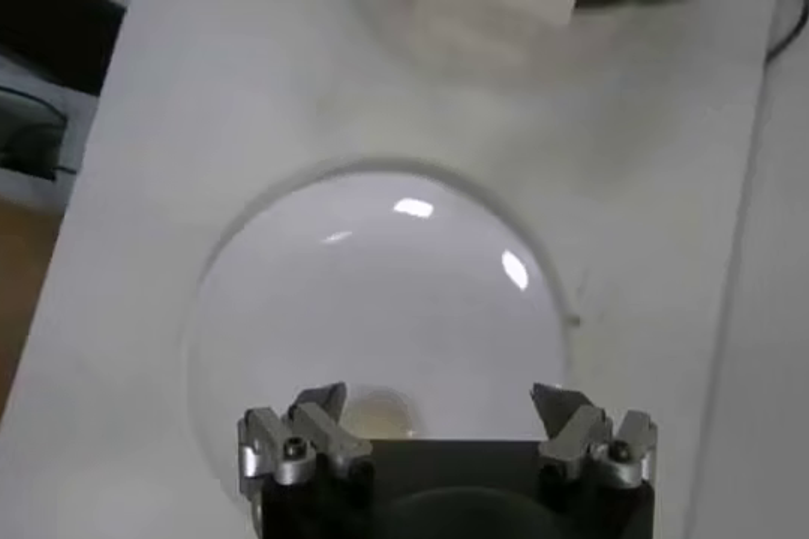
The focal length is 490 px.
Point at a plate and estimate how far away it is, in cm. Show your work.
Location: (369, 283)
Endpoints: (194, 330), (550, 295)
Apparent size = sqrt((550 - 194)^2 + (330 - 295)^2) = 358 px
Actual size: about 30.3 cm
Distance = focal length * actual size / apparent size = 490 * 30.3 / 358 = 41.5 cm
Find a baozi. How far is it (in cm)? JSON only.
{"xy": [378, 413], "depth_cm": 42.2}
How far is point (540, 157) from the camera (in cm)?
45.5
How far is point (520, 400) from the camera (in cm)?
43.0
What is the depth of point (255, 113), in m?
0.417
